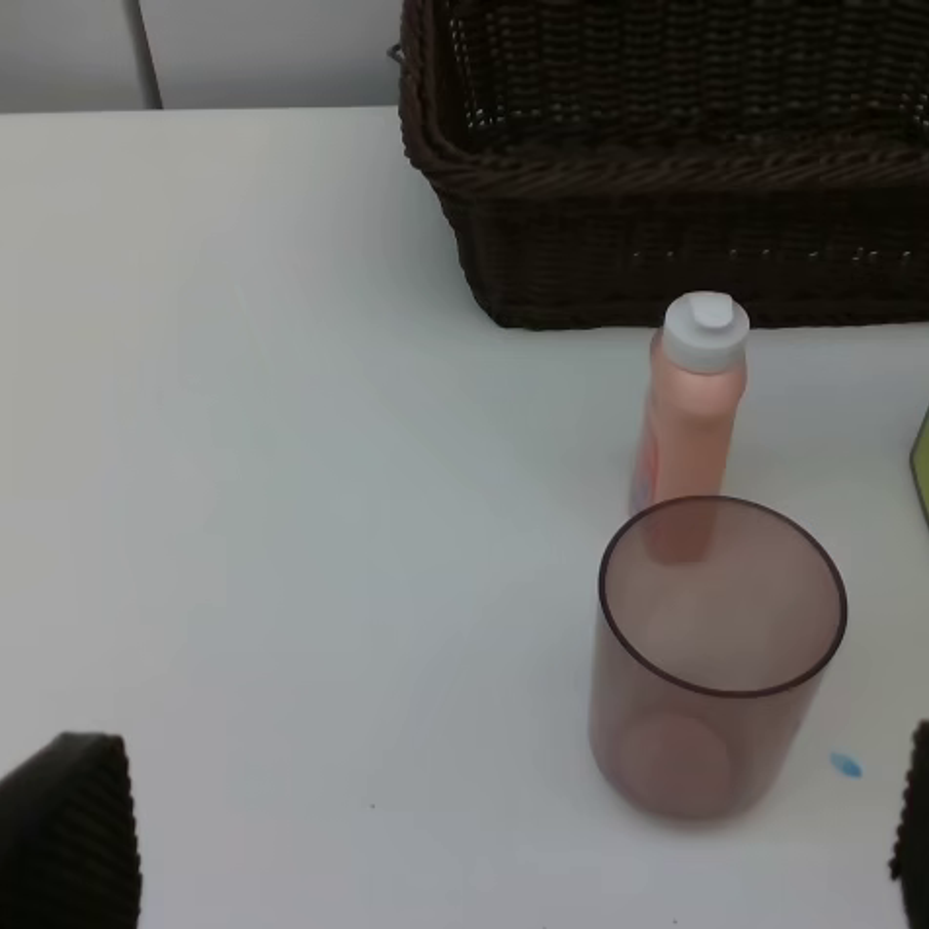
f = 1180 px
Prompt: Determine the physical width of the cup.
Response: 68 mm

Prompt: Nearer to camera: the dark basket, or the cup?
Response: the cup

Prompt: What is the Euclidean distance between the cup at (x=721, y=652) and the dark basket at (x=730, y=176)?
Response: 200 mm

